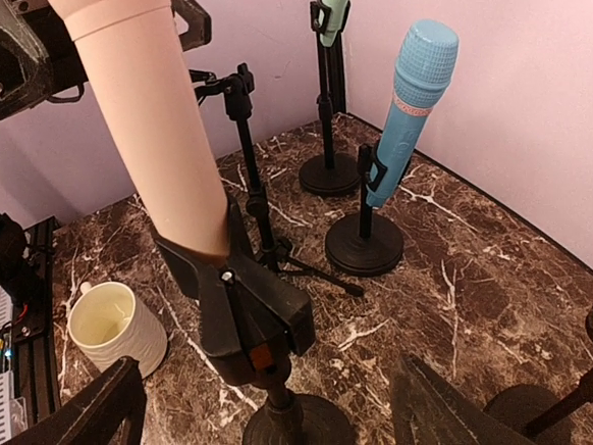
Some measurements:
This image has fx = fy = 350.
- Which way should the cream microphone be pushed to move it toward the nearest side edge of the photo, left or right?
= left
- Hit the cream microphone from its left side, as seen in the image: would it move toward the picture's middle?
= yes
